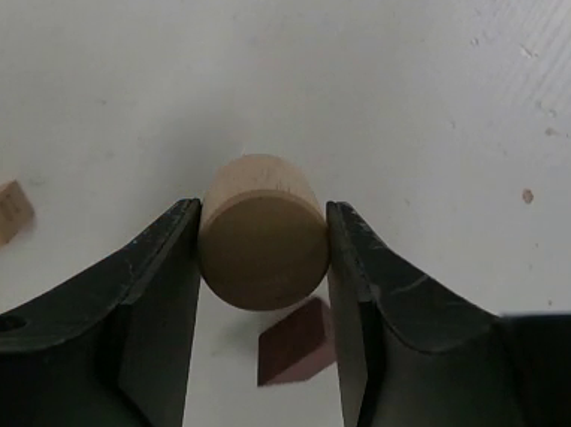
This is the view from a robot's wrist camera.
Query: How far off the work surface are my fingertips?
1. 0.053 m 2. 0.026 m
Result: 1. 0.053 m
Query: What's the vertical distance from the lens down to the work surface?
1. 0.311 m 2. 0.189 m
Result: 2. 0.189 m
